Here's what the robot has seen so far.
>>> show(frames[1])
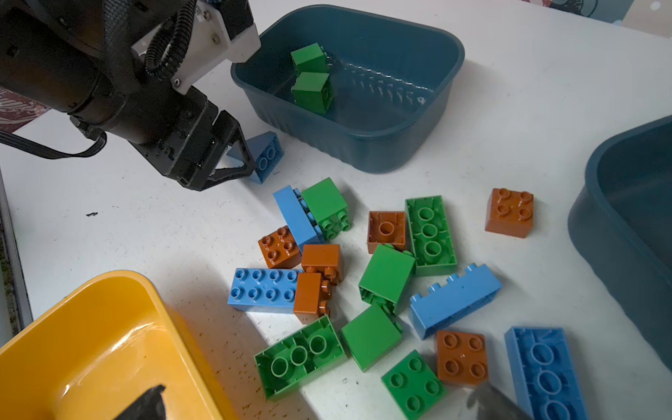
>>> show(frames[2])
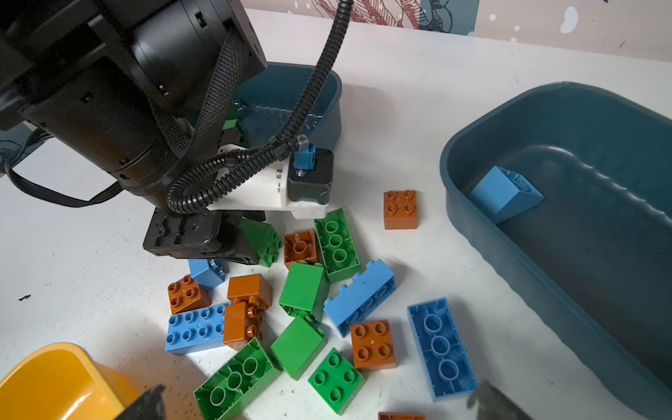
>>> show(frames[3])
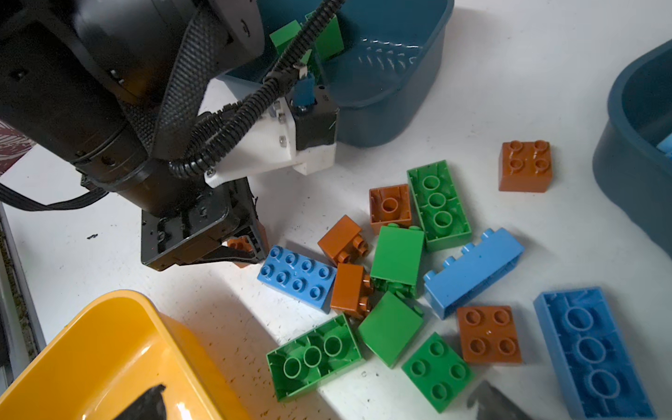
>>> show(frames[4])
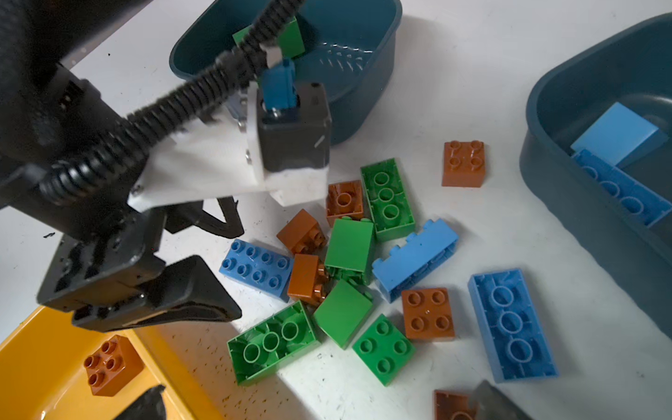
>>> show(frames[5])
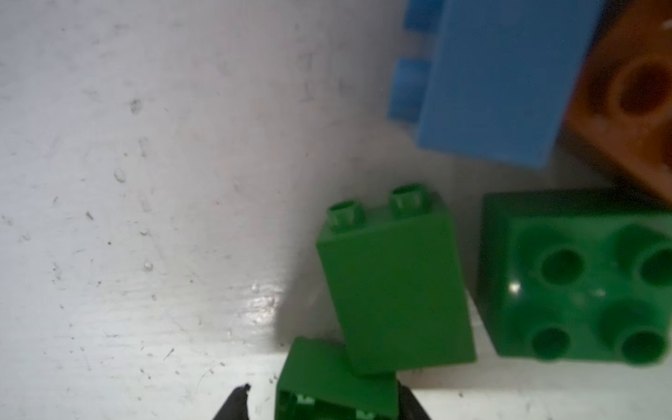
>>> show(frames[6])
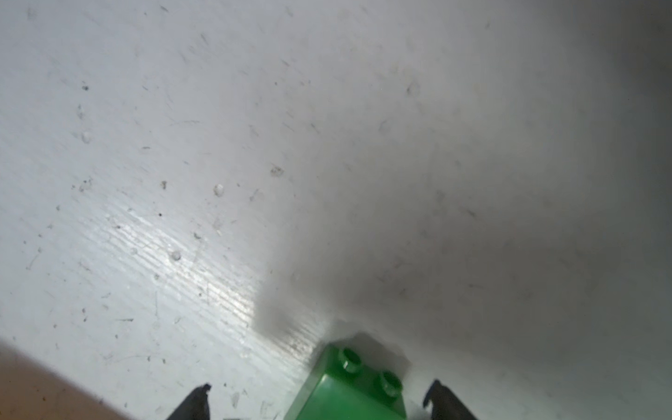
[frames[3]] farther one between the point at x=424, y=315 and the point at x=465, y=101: point at x=465, y=101
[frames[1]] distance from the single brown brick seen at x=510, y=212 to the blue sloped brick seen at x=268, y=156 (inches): 9.6
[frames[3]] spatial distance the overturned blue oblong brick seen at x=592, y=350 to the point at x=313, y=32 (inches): 8.7
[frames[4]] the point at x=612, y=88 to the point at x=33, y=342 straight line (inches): 19.8
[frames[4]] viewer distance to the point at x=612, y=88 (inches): 10.7
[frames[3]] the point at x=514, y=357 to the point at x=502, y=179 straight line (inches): 4.8
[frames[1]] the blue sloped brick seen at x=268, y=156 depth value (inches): 13.9
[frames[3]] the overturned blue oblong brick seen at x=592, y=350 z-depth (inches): 7.2
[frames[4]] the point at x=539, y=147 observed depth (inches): 8.6
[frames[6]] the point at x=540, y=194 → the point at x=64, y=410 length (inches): 8.0
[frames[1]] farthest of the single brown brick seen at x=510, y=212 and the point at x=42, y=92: single brown brick seen at x=510, y=212
